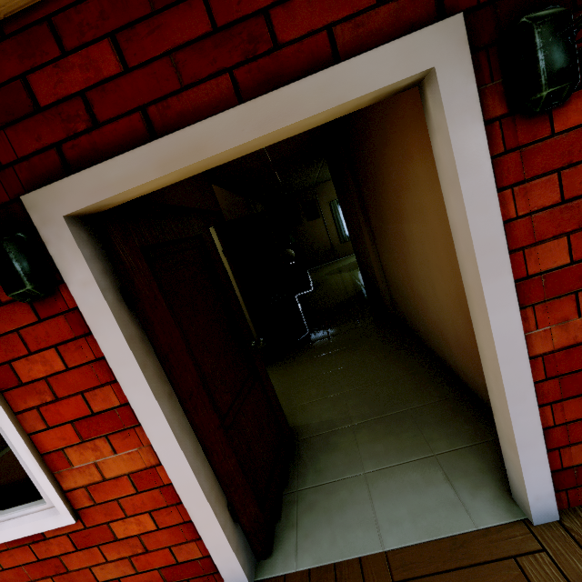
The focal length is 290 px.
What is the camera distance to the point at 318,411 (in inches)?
113

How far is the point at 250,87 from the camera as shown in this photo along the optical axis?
1078mm

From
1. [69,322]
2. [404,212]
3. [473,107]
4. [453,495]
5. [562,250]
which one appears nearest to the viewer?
[473,107]

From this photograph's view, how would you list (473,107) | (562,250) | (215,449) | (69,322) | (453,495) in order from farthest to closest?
(453,495) > (215,449) > (69,322) > (562,250) > (473,107)

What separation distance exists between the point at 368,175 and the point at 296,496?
3054 millimetres

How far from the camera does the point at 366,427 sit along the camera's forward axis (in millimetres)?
2445

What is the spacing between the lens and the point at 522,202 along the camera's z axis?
1140 mm

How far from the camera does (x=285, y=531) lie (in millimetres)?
1845

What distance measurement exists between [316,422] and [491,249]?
7.13 feet

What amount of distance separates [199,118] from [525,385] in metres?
1.75

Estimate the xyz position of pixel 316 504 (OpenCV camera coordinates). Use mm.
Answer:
(168, 1429, 1950)

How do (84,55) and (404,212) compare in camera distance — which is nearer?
(84,55)

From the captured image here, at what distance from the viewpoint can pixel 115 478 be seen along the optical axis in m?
1.51

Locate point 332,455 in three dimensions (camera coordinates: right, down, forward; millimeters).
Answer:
(326, 1294, 2295)

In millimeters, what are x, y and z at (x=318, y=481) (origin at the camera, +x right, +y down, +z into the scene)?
(201, 1381, 2109)

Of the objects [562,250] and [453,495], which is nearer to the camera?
[562,250]

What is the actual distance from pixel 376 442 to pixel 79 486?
193 cm

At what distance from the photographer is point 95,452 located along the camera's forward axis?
4.83 ft

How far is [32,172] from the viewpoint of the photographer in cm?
117

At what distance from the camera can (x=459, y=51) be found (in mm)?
999

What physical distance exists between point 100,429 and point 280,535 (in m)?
1.29

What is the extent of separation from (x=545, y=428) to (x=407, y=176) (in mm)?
1741

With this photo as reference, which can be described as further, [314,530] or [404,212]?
[404,212]
